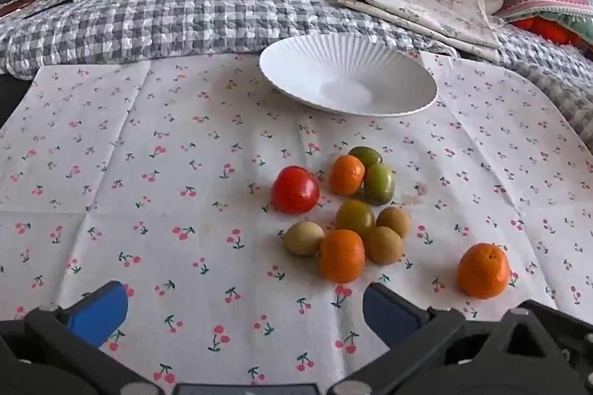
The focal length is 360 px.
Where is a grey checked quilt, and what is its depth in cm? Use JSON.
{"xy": [172, 10], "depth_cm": 48.8}
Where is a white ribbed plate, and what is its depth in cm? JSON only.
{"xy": [343, 74], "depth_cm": 43.9}
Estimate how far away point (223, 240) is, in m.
0.272
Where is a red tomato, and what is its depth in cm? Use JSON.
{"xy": [294, 190], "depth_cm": 27.4}
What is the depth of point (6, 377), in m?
0.055
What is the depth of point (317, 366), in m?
0.201
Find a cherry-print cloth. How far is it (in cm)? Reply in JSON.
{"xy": [137, 174], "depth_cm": 32.6}
